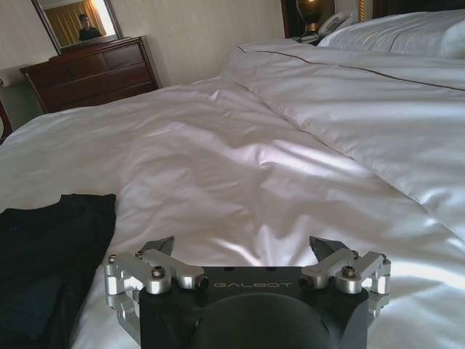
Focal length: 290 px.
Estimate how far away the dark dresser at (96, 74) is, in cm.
280.3
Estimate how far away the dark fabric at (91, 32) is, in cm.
303.1
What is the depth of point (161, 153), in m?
0.712
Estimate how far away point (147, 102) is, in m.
1.315
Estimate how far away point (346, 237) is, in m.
0.349
